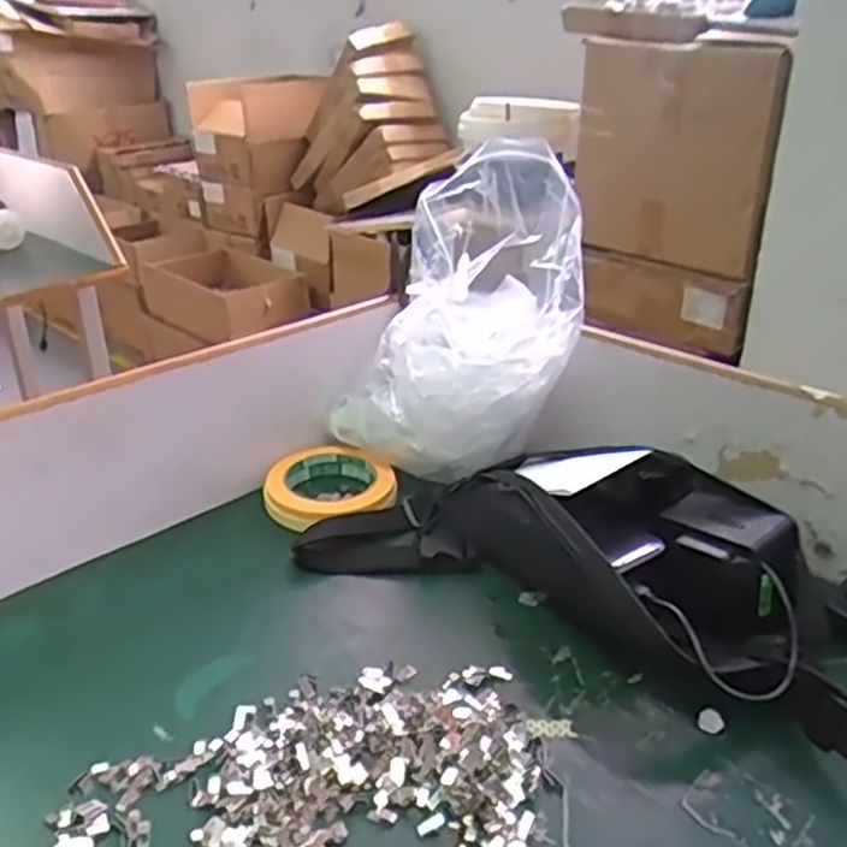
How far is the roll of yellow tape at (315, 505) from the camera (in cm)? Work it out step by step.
Opposite edges: (264, 505), (391, 468)
Actual size ≈ 11.2 cm
Size in the image = √((391 - 264)² + (505 - 468)²) = 132 px
Focal length ≈ 860 px
Distance from the camera = focal length × actual size / size in the image = 860 × 11.2 / 132 = 73.0 cm
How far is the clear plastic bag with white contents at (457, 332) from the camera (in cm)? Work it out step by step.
Opposite edges: (547, 142), (411, 474)
Actual size ≈ 29.2 cm
Size in the image = √((547 - 411)² + (474 - 142)²) = 359 px
Distance from the camera = focal length × actual size / size in the image = 860 × 29.2 / 359 = 69.9 cm
